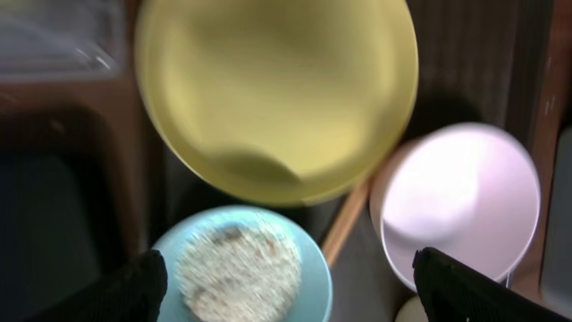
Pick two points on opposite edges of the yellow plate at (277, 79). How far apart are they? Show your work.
True size ≈ 17.9 cm
Opposite edges: (145, 102), (413, 102)
Apparent size = 413 − 145 = 268 px
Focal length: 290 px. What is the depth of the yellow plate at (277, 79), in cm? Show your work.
Distance = focal length × true size / apparent size = 290 × 17.9 / 268 = 19.4 cm
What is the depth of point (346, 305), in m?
0.243
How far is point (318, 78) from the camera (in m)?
0.213
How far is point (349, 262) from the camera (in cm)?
23.8
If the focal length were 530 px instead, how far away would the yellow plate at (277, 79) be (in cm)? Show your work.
Distance = focal length × true size / apparent size = 530 × 17.9 / 268 = 35.4 cm
